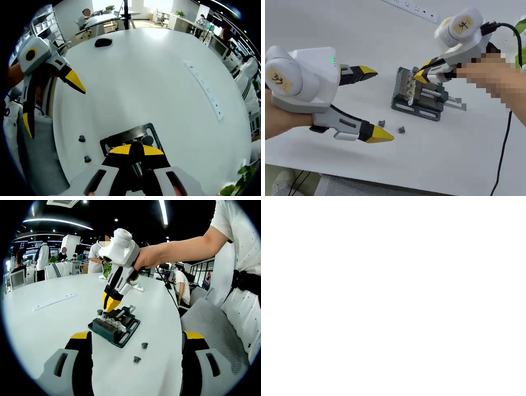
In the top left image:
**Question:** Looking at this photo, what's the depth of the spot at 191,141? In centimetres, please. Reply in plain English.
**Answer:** The range from the camera to the spot at 191,141 is 19.2 centimetres.

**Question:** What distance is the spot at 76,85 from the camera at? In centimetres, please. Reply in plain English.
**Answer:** The estimated depth of the spot at 76,85 from the camera is 11.5 centimetres.

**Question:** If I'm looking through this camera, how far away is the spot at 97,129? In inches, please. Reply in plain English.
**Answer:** The distance between the lens and the spot at 97,129 is 8.0 inches.

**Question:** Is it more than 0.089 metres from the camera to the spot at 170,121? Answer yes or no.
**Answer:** Yes

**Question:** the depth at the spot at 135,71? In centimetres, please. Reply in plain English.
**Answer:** The distance between the lens and the spot at 135,71 is 27.6 centimetres.

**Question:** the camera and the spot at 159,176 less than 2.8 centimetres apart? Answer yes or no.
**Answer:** No

